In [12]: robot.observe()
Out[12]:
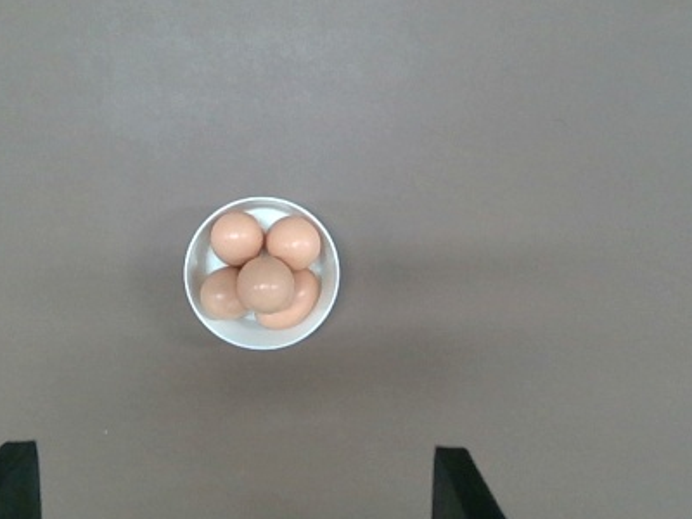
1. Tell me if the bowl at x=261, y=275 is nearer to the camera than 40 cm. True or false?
False
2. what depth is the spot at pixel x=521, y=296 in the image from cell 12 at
Roughly 58.6 cm
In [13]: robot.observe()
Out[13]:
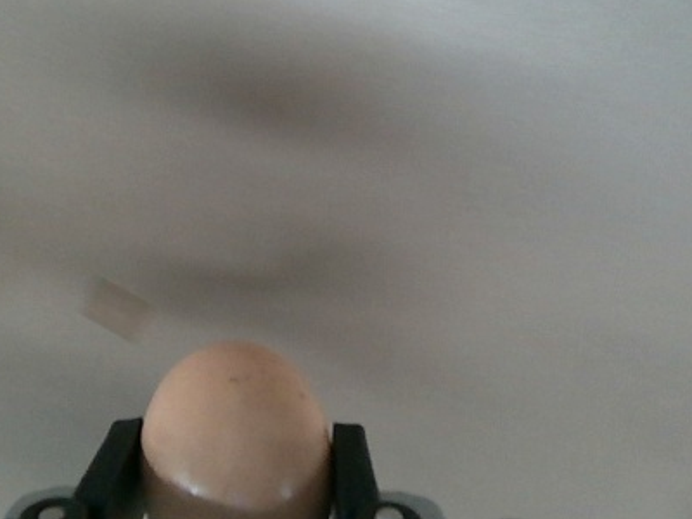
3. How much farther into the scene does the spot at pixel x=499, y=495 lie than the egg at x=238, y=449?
Roughly 20.7 cm
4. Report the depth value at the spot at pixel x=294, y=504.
Roughly 13.9 cm
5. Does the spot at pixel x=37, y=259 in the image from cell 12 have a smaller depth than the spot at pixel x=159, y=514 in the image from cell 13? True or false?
False
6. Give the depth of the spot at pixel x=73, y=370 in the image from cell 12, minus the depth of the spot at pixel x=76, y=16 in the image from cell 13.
29.8 cm
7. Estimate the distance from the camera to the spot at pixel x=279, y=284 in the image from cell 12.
Roughly 50.0 cm
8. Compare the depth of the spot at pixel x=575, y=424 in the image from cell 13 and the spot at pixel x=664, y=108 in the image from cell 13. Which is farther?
The spot at pixel x=575, y=424 in the image from cell 13
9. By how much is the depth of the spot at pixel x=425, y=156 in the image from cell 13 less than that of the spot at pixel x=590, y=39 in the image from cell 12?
27.0 cm
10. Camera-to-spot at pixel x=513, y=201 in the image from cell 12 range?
Roughly 57.1 cm
